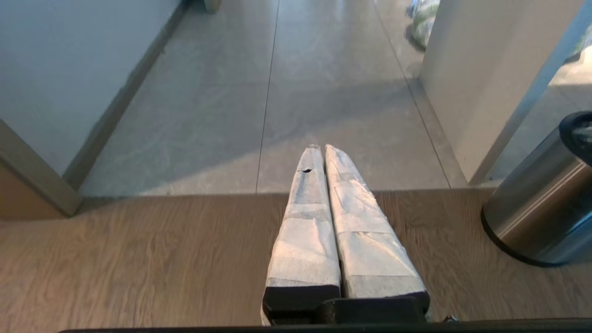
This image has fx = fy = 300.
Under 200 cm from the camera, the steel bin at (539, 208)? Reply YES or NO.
YES
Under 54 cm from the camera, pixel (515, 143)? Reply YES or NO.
NO
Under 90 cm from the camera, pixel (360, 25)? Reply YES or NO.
NO
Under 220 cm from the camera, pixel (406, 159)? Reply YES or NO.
YES
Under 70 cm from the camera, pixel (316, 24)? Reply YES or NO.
NO
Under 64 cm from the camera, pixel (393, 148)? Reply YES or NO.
NO
